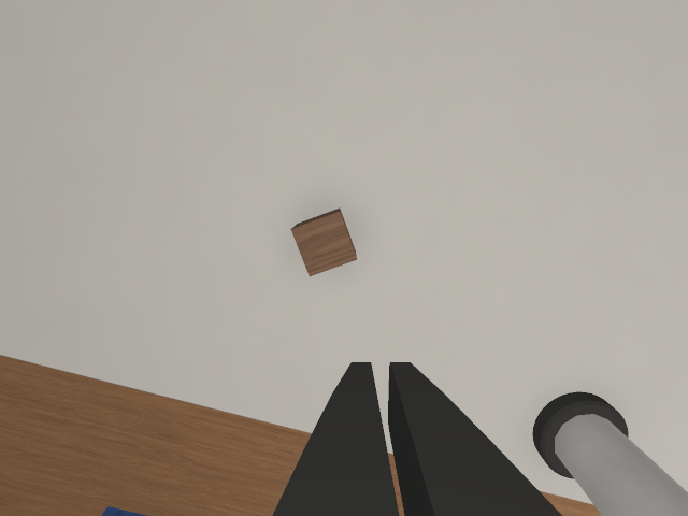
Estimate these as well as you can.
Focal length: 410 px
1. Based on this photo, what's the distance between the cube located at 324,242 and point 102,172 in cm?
22.2
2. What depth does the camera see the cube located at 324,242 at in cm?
35.6
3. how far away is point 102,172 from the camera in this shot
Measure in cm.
38.8
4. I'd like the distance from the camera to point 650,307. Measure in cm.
41.4
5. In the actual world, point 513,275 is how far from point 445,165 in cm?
12.8
